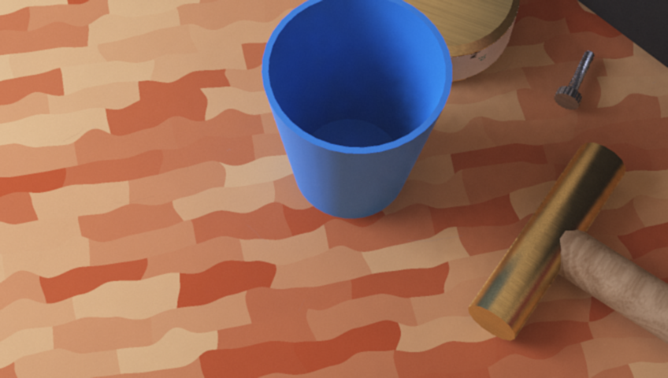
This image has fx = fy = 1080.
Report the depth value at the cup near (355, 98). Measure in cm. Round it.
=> 57
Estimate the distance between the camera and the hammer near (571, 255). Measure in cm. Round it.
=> 53
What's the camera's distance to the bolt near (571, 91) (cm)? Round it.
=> 58
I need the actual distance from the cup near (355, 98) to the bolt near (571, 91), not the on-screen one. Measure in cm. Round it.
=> 12
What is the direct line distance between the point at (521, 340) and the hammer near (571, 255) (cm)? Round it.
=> 5
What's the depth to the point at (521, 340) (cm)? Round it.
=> 54
